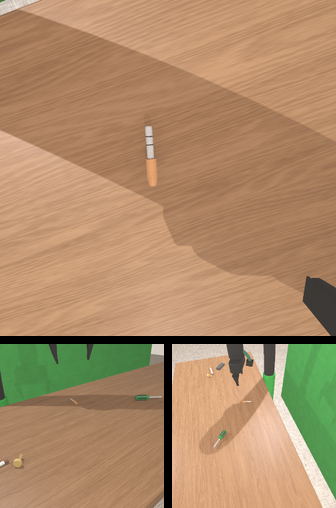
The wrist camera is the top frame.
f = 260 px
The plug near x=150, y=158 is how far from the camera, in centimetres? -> 23.4 centimetres
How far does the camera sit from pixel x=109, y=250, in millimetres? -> 254 millimetres
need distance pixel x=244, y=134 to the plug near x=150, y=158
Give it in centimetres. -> 9.1 centimetres
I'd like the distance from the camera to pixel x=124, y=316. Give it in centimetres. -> 26.8 centimetres
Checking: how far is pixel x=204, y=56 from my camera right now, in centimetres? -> 23.1 centimetres
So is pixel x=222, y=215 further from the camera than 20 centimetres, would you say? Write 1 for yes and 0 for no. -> 1
